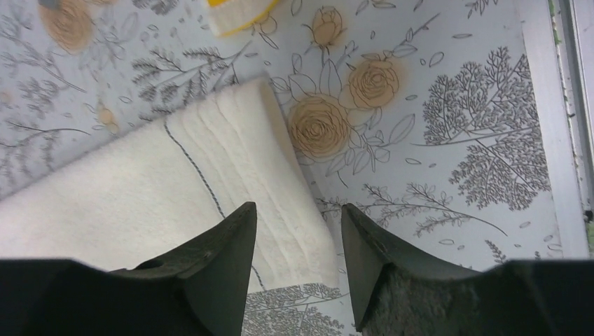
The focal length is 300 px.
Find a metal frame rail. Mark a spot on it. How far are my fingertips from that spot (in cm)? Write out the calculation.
Where the fingertips would meet: pixel (298, 207), depth: about 14.9 cm
Metal frame rail: pixel (561, 105), depth: about 15.3 cm
Forward = object depth - fingertip depth = 15.3 - 14.9 = 0.4 cm
Right of the fingertips: about 13.4 cm
Down from the fingertips: about -5.1 cm
Total distance = sqrt(forward^2 + right^2 + down^2) = sqrt(0.4^2 + 13.4^2 + (-5.1)^2) = 14.3 cm
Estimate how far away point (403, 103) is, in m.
0.169
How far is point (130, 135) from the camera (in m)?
0.221
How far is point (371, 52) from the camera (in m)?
0.163
